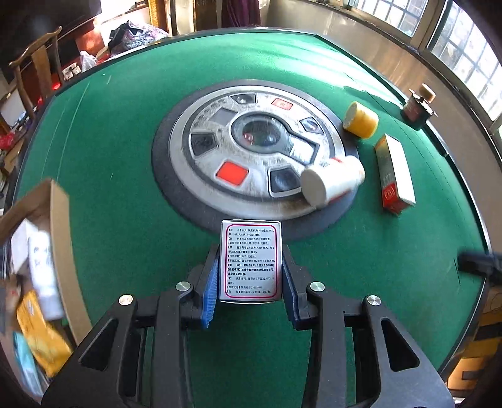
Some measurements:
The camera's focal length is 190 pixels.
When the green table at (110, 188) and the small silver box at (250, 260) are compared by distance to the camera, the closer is the small silver box.
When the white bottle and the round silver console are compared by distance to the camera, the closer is the white bottle.
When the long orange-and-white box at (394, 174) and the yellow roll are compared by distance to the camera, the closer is the long orange-and-white box.
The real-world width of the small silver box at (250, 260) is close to 34 mm.
